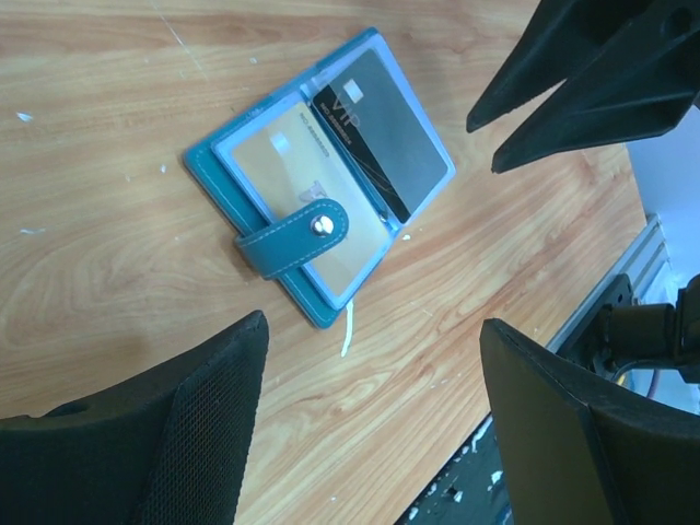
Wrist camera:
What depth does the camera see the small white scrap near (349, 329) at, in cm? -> Roughly 25.1 cm from the viewpoint.
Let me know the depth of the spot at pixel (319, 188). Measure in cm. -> Roughly 23.7 cm.
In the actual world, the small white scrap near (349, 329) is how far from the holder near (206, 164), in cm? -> Straight line: 10.9 cm.
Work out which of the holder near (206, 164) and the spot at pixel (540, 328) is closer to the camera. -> That would be the holder near (206, 164).
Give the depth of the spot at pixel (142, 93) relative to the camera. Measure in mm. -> The depth is 196 mm.
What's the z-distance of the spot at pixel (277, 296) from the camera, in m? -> I'd say 0.224 m.
